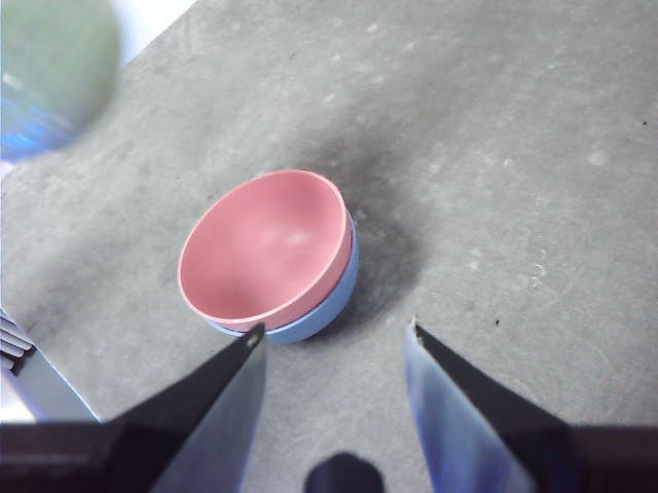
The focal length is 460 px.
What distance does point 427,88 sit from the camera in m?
0.540

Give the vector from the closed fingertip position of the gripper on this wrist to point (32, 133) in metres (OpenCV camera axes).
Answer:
(-0.171, -0.089, 0.128)

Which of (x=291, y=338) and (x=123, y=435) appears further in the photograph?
(x=291, y=338)

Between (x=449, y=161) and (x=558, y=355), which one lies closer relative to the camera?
(x=558, y=355)

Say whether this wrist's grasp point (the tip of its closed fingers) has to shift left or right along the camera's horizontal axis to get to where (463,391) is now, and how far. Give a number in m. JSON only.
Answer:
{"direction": "right", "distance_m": 0.025}

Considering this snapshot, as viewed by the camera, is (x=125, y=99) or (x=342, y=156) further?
(x=125, y=99)

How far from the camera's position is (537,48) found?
52.0cm

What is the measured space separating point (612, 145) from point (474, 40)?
0.225 meters

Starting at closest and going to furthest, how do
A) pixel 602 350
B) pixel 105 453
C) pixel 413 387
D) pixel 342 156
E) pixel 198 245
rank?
pixel 105 453
pixel 413 387
pixel 602 350
pixel 198 245
pixel 342 156

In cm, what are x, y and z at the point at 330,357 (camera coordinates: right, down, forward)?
(-0.6, 9.6, 39.4)

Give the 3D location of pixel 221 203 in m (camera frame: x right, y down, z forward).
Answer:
(-0.102, -0.036, 0.409)

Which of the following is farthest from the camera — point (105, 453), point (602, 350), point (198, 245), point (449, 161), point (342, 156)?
point (342, 156)

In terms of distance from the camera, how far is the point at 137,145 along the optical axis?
66.1cm

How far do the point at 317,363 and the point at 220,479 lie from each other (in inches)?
12.13

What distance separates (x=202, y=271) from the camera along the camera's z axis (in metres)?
0.397

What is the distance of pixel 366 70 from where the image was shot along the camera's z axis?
1.949 ft

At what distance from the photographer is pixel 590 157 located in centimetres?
42.1

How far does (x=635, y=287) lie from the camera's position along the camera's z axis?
34.8 centimetres

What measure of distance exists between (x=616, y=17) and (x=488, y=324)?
1.279ft

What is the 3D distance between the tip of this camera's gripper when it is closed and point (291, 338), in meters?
0.222

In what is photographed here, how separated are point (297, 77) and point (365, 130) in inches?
6.38

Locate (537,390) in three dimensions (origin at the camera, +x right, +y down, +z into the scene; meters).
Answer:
(0.142, 0.104, 0.330)

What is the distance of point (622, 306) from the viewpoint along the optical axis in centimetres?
34.3

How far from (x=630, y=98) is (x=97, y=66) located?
456mm

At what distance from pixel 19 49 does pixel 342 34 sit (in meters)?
0.490

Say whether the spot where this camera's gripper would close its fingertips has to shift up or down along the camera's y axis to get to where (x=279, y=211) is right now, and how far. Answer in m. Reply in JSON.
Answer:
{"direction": "up", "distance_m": 0.058}

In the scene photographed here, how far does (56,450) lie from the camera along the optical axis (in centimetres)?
5.3
